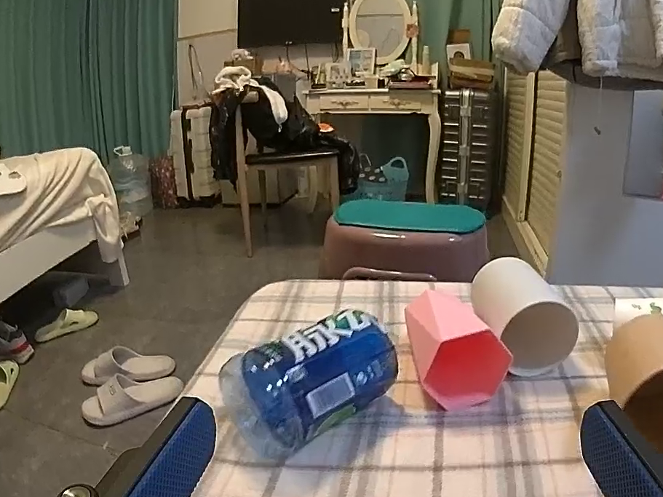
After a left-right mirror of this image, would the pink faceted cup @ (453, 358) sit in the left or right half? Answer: Left.
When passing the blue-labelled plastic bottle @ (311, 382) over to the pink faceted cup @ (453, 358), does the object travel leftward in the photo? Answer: No.
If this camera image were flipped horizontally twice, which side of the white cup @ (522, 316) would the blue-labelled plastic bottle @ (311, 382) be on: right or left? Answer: Left.
